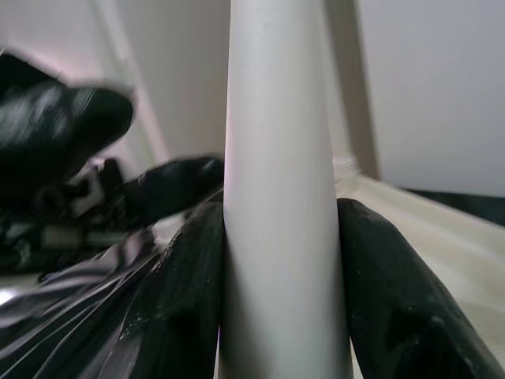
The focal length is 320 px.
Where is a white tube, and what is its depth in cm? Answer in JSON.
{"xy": [285, 332], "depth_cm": 6.7}
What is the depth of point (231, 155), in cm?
8.6
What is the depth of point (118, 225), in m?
0.170
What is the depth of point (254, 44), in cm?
8.8
